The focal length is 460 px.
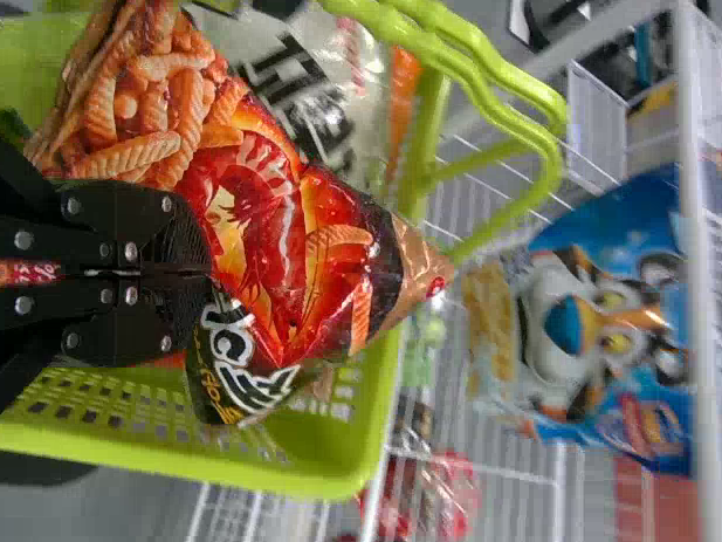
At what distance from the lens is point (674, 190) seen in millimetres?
390

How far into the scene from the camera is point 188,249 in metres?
0.154

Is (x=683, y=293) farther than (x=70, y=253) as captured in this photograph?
Yes

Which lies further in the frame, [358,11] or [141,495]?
[141,495]

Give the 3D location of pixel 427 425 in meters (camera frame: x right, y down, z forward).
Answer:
(0.104, 0.242, 0.720)

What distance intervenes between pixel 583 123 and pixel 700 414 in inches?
76.05

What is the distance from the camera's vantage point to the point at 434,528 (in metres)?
0.526

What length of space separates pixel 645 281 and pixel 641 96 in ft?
6.897

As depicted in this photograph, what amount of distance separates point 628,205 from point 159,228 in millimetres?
418

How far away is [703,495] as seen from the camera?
0.680ft

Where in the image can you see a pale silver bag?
[320,81]

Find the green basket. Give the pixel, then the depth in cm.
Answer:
(320, 455), 29.6 cm

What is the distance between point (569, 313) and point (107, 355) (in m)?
0.396

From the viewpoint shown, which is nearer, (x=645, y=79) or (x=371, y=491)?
(x=371, y=491)

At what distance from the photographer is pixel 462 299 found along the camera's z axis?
52.6 cm

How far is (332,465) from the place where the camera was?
286mm

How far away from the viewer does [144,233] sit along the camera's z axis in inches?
5.22

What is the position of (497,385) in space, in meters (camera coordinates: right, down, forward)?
(0.137, 0.115, 0.460)

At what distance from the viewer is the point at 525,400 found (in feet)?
1.429
